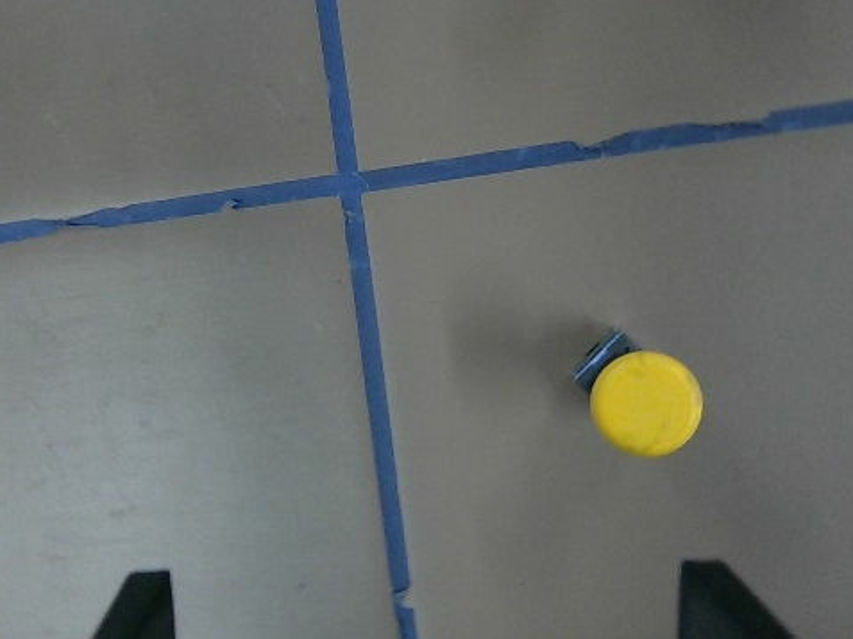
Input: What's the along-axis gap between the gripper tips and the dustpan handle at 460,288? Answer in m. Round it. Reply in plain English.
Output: This photo doesn't show any dustpan handle.
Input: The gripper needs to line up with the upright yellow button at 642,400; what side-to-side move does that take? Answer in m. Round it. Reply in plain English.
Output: The left/right gap between the gripper fingers and the upright yellow button at 642,400 measures 0.09m to the right.
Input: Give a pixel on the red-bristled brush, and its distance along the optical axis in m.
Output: This photo doesn't show any red-bristled brush.
